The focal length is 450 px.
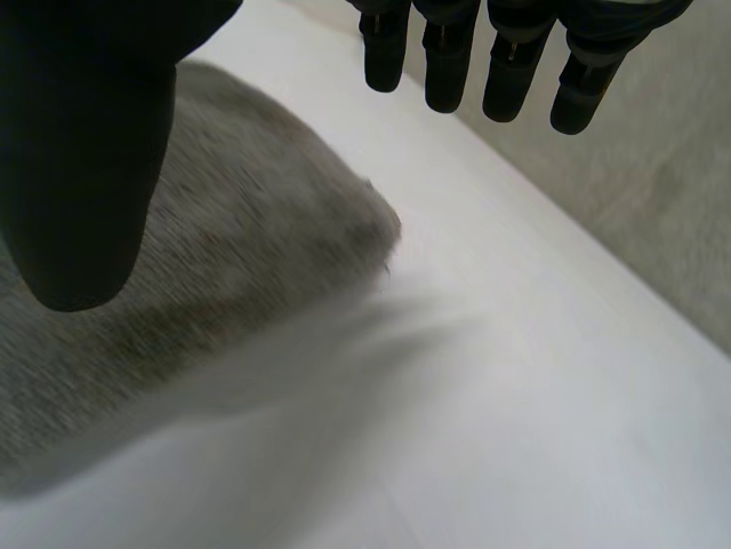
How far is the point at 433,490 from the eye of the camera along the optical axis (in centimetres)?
18.9

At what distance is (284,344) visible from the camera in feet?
0.681

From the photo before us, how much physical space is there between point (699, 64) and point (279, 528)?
65.5cm

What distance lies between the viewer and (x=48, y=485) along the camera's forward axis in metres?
0.128

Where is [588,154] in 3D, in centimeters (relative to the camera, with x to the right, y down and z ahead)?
(31.4, -16.0, 61.9)

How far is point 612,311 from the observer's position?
0.441m

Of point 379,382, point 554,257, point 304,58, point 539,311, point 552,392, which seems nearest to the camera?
point 379,382

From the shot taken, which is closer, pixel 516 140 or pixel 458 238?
pixel 458 238

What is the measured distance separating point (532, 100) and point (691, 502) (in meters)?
0.560

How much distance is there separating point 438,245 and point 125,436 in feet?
0.859

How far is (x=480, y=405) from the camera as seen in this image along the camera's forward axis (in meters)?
0.242

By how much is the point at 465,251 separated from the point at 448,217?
0.153 ft

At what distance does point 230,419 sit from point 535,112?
0.652 meters

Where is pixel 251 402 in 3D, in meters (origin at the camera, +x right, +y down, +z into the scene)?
(-0.043, 0.052, 0.178)

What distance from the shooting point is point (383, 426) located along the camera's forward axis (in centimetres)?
20.1

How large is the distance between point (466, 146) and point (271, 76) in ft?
0.992

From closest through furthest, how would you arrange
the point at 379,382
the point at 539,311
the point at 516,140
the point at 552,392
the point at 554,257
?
the point at 379,382 → the point at 552,392 → the point at 539,311 → the point at 554,257 → the point at 516,140

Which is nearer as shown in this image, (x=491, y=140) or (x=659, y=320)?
(x=659, y=320)

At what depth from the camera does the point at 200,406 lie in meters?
0.166

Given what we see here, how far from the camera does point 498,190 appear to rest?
552mm

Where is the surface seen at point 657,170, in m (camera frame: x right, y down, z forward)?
(0.374, -0.126, 0.563)

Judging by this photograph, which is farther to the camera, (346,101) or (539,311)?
(346,101)

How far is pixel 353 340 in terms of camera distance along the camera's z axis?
0.760ft
